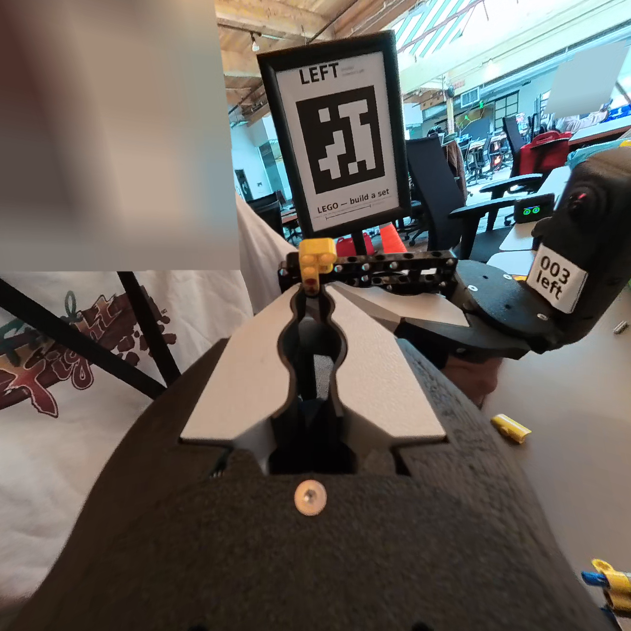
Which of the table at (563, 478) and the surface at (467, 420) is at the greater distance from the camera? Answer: the table at (563, 478)
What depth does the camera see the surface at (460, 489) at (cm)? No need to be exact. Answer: approximately 5 centimetres
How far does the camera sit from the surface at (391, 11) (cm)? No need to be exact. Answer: approximately 384 centimetres
